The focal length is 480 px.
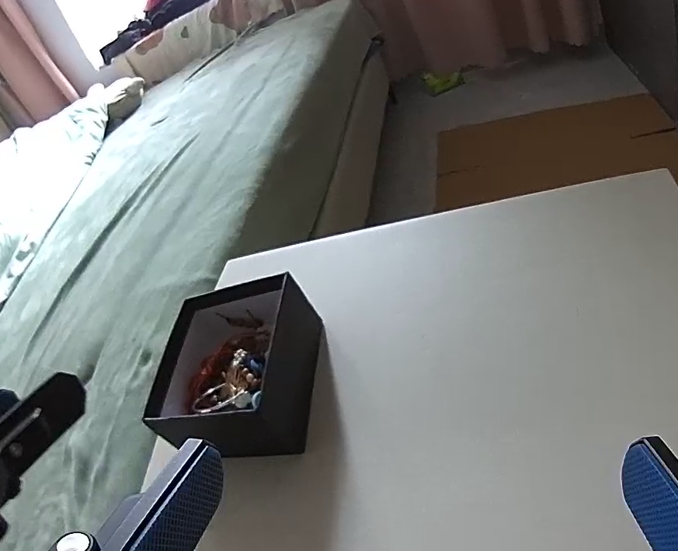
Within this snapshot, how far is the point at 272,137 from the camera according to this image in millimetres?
728

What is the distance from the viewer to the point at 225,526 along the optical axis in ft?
0.909

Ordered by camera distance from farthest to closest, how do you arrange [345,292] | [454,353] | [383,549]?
1. [345,292]
2. [454,353]
3. [383,549]

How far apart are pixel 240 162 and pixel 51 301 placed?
0.388 m

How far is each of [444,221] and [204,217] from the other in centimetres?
34.7

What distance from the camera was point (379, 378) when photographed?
1.017 feet

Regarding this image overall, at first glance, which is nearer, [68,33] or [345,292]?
[345,292]

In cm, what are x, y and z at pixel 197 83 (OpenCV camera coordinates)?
(-44.5, -58.0, 133.4)

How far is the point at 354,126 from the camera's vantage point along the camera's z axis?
1.073 metres

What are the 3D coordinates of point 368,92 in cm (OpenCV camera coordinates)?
(6.8, -50.5, 125.8)

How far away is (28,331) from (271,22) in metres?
1.389

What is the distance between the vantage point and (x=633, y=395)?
0.715 feet

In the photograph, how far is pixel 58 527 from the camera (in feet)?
1.127

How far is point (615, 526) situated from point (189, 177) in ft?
2.432

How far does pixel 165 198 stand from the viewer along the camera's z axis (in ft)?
2.405

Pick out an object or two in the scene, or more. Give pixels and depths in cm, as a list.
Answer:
- box (257, 416): 26.4 cm

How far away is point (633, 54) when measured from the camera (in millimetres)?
1141

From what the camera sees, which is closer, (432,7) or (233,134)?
(233,134)
